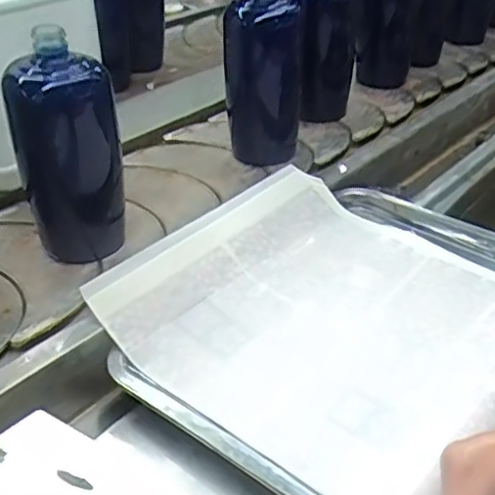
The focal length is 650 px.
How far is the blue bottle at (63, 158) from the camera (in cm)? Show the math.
Opposite edges: (45, 24), (93, 261)
Physical size ≈ 20.5 cm
Size in the image = √((93 − 45)² + (261 − 24)²) = 242 px
Distance = focal length × physical size ÷ size in the image = 650 × 20.5 ÷ 242 = 55.1 cm
